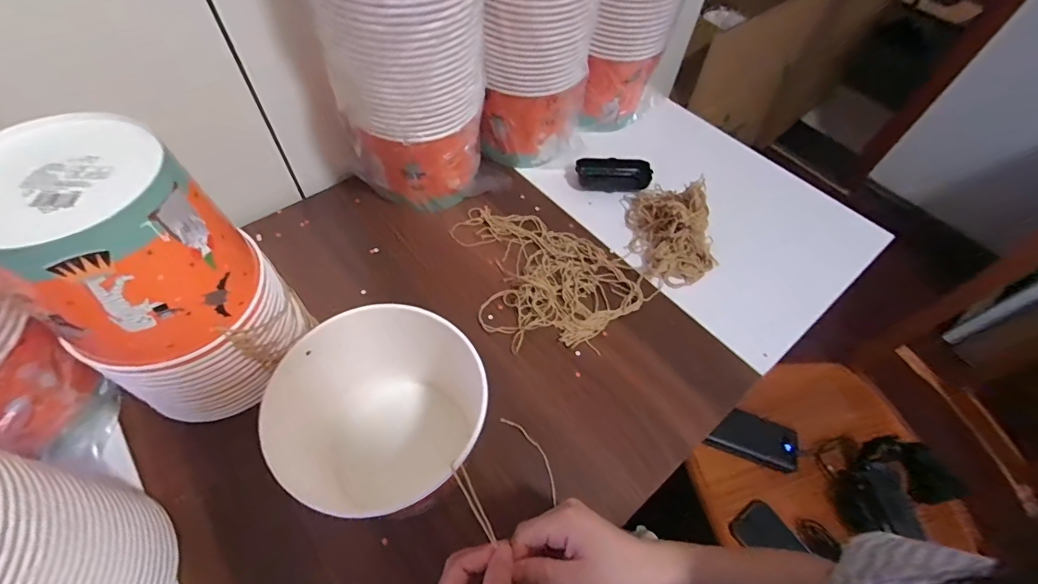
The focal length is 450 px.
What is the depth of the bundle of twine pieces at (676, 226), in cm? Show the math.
Edges: (658, 185), (672, 287)
True span: about 13.7 cm
Span in the image = sqrt((672 - 658)^2 + (287 - 185)^2) = 103 px
Depth = focal length * true span / span in the image = 450 * 13.7 / 103 = 59.9 cm
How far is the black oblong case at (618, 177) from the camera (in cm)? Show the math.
Edges: (576, 174), (652, 174)
True span: about 11.6 cm
Span in the image = 652 - 576 = 76 px
Depth = focal length * true span / span in the image = 450 * 11.6 / 76 = 68.7 cm
